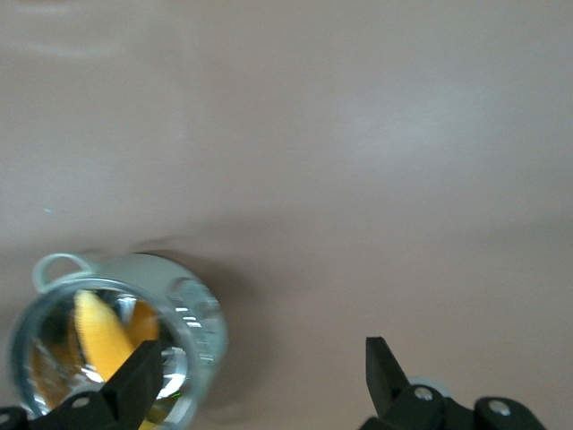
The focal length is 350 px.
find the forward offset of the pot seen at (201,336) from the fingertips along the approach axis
about 256 millimeters
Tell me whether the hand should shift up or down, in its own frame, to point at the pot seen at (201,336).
down
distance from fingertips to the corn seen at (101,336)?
about 343 millimeters
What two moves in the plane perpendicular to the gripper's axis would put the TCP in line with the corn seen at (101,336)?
left: 214 millimeters / down: 114 millimeters
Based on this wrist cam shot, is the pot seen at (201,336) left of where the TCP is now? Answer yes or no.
yes
